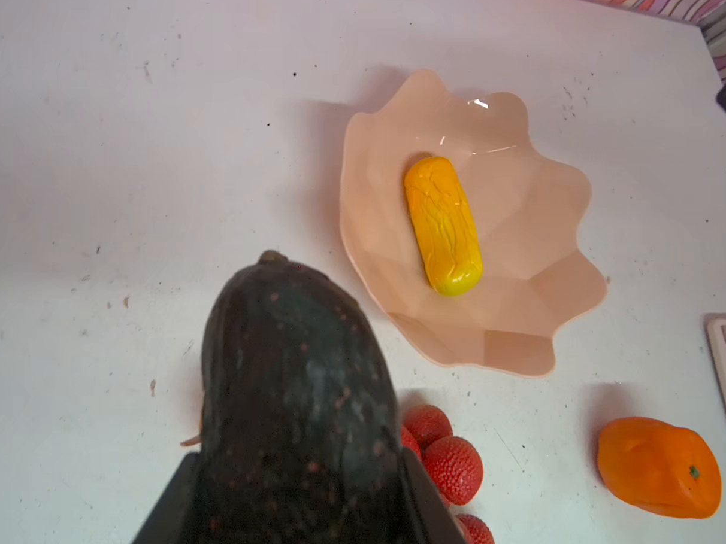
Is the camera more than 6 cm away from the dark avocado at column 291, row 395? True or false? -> True.
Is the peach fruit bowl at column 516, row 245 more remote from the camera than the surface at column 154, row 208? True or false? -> True.
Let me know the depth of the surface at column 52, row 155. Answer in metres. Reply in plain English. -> The distance between the lens and the surface at column 52, row 155 is 0.281 m.
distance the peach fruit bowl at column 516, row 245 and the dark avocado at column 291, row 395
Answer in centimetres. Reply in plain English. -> The distance from the peach fruit bowl at column 516, row 245 to the dark avocado at column 291, row 395 is 38.5 cm.
